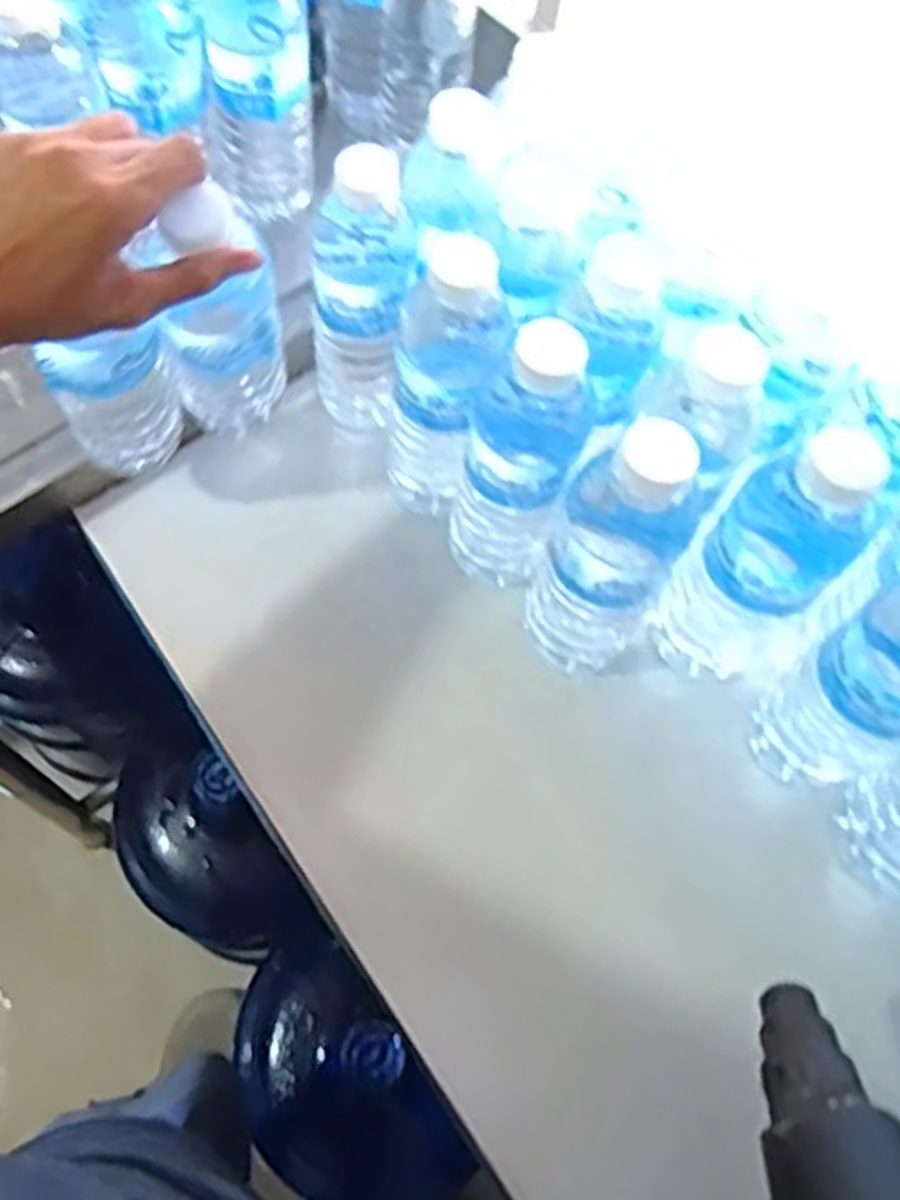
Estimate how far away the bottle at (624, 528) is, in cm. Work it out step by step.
Endpoints: (676, 421), (550, 661)
Actual span ≈ 13.8 cm
Span in the image = √((676 - 550)² + (661 - 421)²) = 271 px
Focal length ≈ 1010 px
Depth = focal length × actual span / span in the image = 1010 × 13.8 / 271 = 51.4 cm
